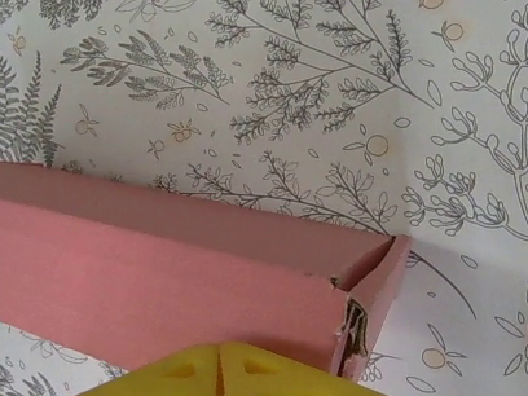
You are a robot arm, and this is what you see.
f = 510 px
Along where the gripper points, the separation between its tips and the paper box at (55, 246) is 3.3 cm.
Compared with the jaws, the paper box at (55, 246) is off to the left.
